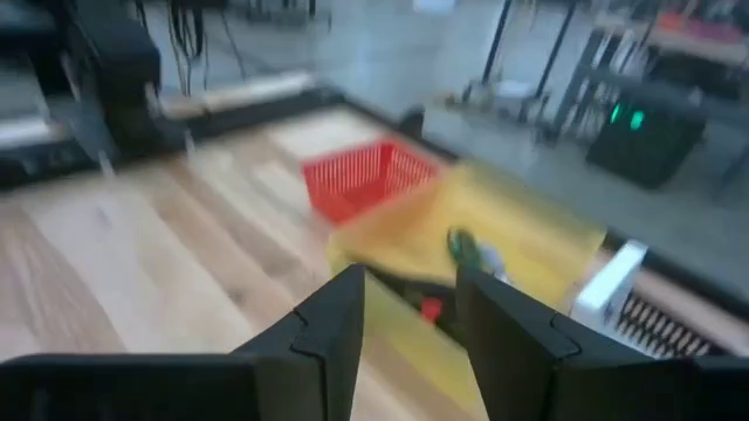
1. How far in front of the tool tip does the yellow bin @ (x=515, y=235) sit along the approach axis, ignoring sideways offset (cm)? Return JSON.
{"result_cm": 34.8}
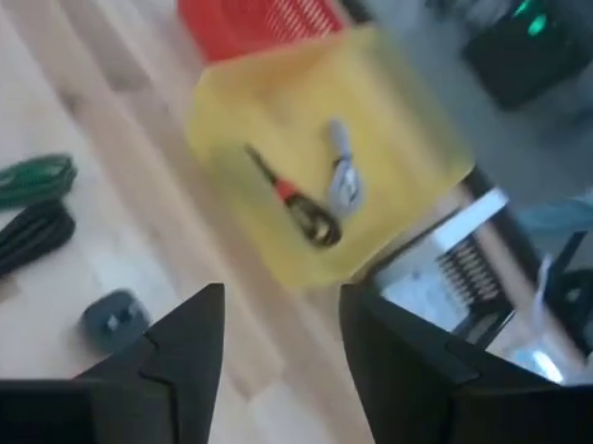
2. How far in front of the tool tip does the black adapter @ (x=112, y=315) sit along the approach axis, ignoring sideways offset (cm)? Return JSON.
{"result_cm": 10.9}
